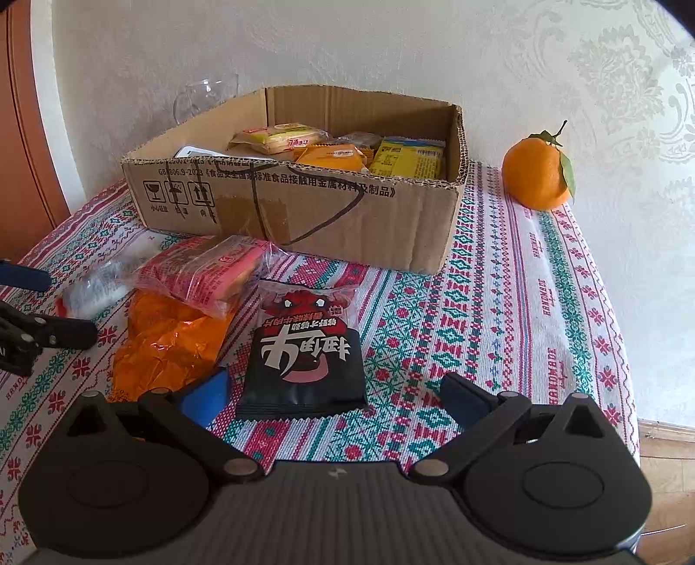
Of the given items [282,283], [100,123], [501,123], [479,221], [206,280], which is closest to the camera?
[206,280]

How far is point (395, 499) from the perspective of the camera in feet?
0.158

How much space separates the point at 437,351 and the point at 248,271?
0.377ft

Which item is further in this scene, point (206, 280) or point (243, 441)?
point (206, 280)

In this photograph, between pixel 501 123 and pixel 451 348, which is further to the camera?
pixel 501 123

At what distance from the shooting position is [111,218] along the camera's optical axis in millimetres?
266

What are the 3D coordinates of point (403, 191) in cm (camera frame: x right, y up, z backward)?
(3.5, 5.6, -16.1)

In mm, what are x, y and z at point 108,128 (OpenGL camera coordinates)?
(-535, 395, -538)

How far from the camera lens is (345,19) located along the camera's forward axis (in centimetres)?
30.5

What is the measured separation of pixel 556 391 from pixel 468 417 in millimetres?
92

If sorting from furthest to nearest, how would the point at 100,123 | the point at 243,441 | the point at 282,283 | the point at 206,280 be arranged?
the point at 100,123 > the point at 282,283 > the point at 206,280 > the point at 243,441

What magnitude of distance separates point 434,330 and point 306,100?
13.47 inches

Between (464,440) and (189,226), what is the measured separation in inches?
9.24

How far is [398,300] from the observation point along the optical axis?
0.648ft

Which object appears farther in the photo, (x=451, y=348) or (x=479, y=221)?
(x=479, y=221)

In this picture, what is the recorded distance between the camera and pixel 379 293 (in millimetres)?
202

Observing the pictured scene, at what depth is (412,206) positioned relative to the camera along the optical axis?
0.166 m

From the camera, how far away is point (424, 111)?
0.334 metres

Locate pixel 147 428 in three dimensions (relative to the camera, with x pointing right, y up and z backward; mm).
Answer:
(-53, -37, -74)

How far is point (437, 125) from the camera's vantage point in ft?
1.113

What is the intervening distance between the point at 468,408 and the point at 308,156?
21.7 centimetres

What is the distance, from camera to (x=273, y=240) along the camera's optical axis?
0.214 m

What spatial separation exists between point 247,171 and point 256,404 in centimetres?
13.1
